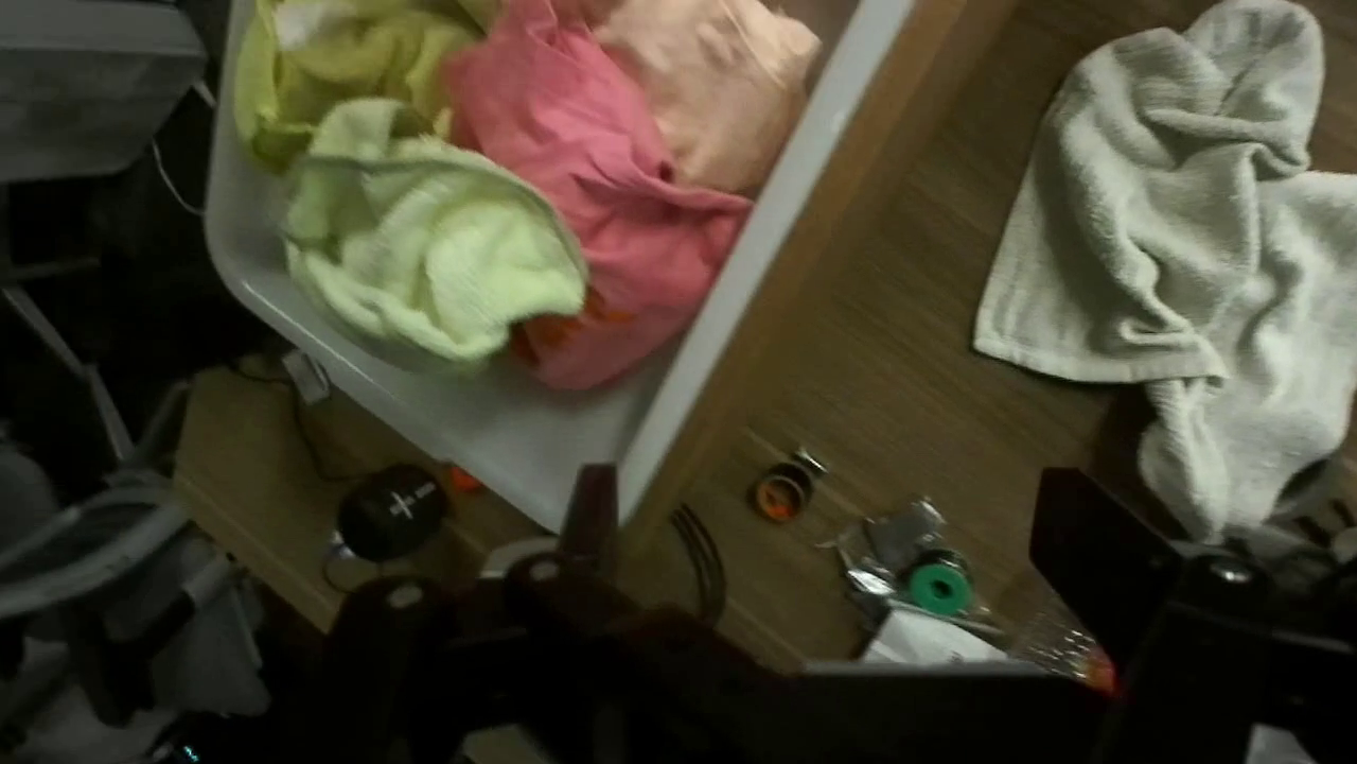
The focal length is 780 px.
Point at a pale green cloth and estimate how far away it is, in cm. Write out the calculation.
Position in the image: (436, 256)
Opposite edges: (296, 167), (528, 316)
Size in the image = √((528 - 296)² + (316 - 167)²) = 276 px
Real size ≈ 10.6 cm
Depth = focal length × real size / size in the image = 780 × 10.6 / 276 = 30.0 cm
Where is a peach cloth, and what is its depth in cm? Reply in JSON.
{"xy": [718, 54], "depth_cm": 31.8}
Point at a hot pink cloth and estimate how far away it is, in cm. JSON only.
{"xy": [548, 104], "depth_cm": 30.0}
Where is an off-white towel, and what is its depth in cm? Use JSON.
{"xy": [1175, 274], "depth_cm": 53.3}
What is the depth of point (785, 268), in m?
0.328
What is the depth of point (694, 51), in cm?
31.9
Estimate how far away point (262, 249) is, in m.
0.428
